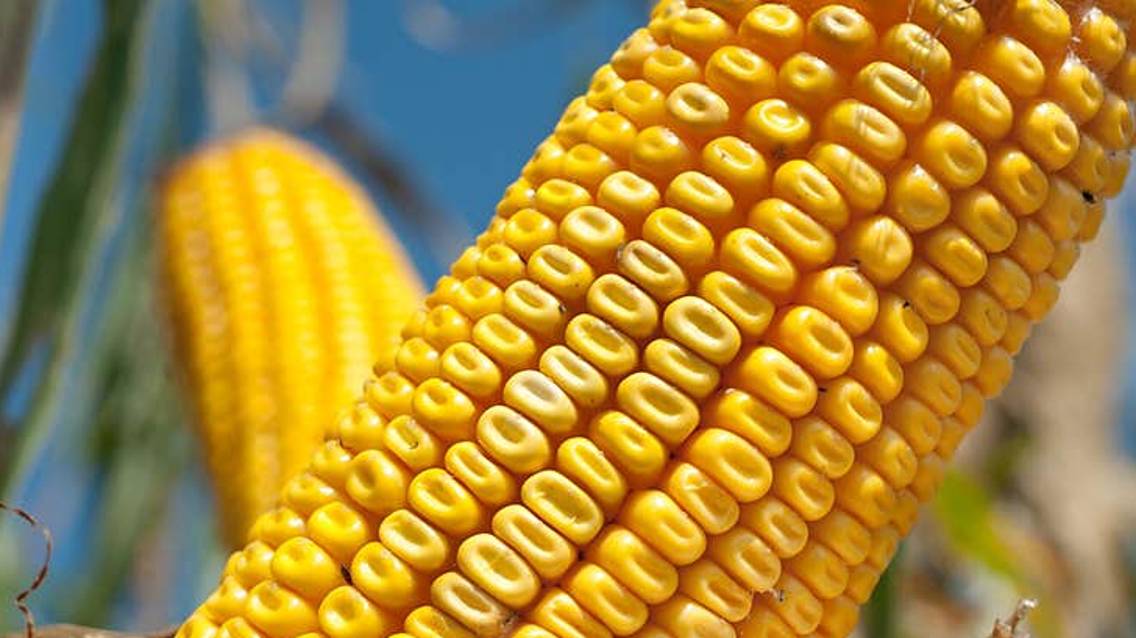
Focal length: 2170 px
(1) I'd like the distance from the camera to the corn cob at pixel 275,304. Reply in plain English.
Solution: The depth is 38.3 cm.
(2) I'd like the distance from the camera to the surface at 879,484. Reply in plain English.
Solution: The depth is 20.7 cm.
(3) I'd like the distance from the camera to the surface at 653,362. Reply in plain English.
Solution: The depth is 20.4 cm.
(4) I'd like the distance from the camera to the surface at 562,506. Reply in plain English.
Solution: The depth is 20.3 cm.
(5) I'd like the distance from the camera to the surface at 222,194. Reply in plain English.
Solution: The depth is 40.7 cm.
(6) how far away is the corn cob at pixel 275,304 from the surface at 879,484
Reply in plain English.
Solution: About 19.4 cm.
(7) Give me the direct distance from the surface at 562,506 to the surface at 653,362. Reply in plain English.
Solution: Somewhere around 1.6 cm.
